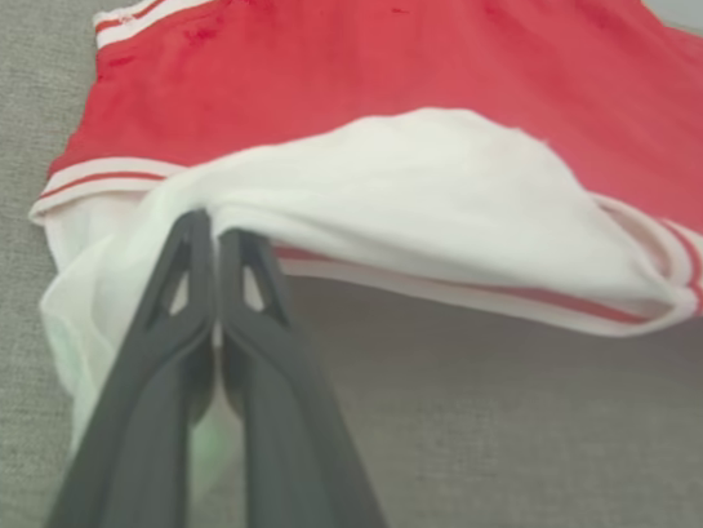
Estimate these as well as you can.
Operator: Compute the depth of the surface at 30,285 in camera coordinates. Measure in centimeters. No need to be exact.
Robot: That's 17 cm.
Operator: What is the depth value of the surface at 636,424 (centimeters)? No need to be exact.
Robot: Somewhere near 22 cm.
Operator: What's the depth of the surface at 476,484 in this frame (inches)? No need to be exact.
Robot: I'd estimate 8 in.
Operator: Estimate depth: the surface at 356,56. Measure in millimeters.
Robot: Depth: 230 mm.
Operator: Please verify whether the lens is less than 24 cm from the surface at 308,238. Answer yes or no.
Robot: yes
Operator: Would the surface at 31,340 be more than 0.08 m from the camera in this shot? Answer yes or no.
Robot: yes
